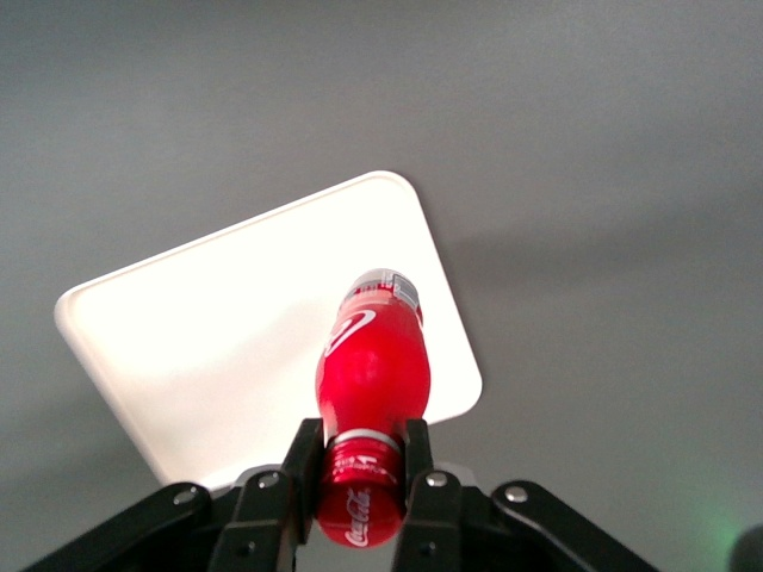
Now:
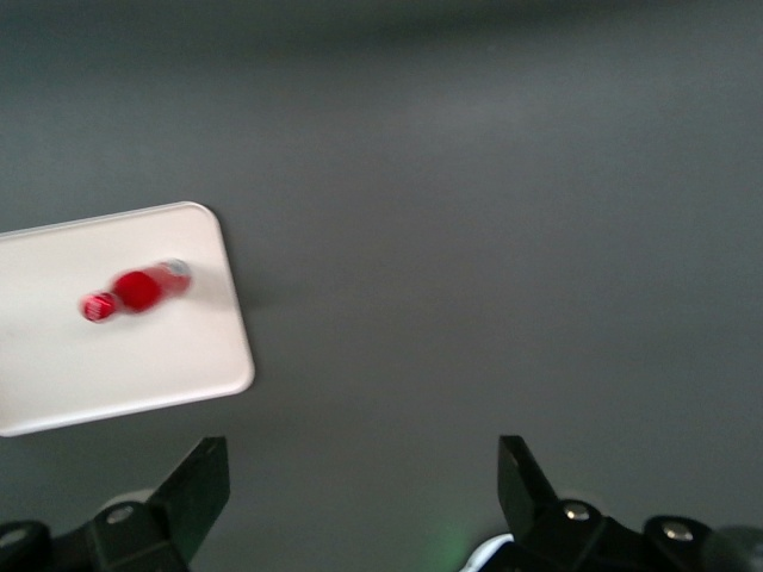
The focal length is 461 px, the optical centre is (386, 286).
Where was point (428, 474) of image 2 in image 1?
[725, 473]
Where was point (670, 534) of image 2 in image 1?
on the gripper
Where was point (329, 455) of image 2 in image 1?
[593, 467]
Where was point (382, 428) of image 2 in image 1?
[662, 426]
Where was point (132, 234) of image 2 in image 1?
[307, 229]
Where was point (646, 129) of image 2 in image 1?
out of view
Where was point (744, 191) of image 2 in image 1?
out of view
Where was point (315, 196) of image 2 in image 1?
[560, 122]
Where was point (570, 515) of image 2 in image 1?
on the gripper
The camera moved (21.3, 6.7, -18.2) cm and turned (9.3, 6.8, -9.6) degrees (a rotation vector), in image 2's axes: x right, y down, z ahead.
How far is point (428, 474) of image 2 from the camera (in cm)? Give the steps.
Same point in image 1: (725, 473)
Lens distortion: small
Corrected for the turn = (725, 473) rotated by (-9.3, -6.8, 9.6) degrees = (632, 601)
Disparity in x = 632 − 428 = 204 px
Pixels from centre = 632 − 386 = 246 px
Depth = (focal length × move right − pixels from centre × move ahead) ÷ disparity = (461 × 21.3 − 246 × (-18.2)) ÷ 204 = (9819.3 − (-4477.2)) ÷ 204 = 14296.5 ÷ 204 = 70.1 cm
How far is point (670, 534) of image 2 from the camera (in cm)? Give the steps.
Same point in image 1: it moves with the camera, so can't triangulate
Estimated depth ≈ 8.6 cm
